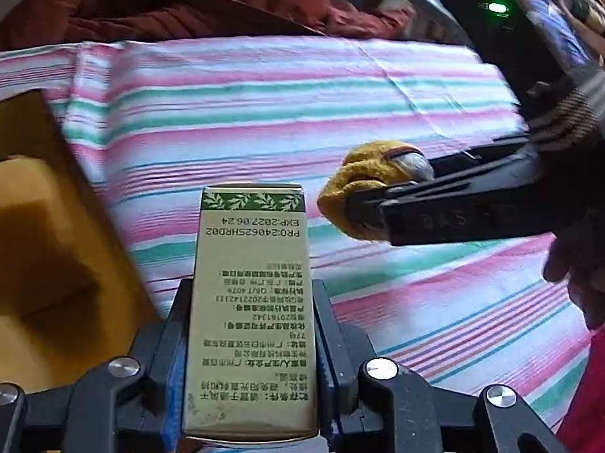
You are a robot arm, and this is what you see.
the green carton at [249, 309] how wide
Measure in inches. Digits only. 1.2
